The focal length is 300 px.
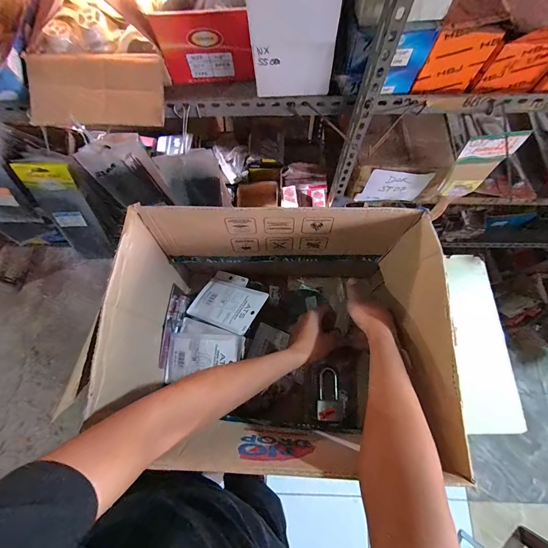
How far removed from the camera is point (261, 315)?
691mm

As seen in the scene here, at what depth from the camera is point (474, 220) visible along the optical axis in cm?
93.3

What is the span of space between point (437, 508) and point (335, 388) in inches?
14.70

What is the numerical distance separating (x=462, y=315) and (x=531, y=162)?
0.478 metres

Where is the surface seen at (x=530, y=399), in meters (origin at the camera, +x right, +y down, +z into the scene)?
(1.125, 0.549, 1.314)

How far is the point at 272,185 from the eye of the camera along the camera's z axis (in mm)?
1010

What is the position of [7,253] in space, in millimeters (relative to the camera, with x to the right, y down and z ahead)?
(-1302, -100, 1464)

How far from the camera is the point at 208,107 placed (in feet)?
1.634

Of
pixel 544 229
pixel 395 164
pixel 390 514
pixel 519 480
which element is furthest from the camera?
pixel 519 480

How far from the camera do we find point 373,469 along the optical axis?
0.995 ft

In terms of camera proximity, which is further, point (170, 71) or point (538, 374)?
point (538, 374)

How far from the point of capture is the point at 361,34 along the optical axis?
1.311ft

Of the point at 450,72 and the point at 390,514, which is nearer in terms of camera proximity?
the point at 390,514

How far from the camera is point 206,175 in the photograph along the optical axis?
1.800ft

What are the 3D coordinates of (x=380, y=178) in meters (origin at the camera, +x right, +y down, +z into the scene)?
(0.231, -0.208, 0.652)

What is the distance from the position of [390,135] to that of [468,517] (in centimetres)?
146.2

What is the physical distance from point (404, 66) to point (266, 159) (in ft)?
2.059

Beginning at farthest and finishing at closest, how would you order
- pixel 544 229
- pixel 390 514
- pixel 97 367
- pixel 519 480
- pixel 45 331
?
pixel 45 331
pixel 519 480
pixel 544 229
pixel 97 367
pixel 390 514

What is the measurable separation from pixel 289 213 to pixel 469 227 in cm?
77.1

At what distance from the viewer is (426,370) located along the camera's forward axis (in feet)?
1.362

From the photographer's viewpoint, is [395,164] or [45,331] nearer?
[395,164]

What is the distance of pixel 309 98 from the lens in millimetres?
493

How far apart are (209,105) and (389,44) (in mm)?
280
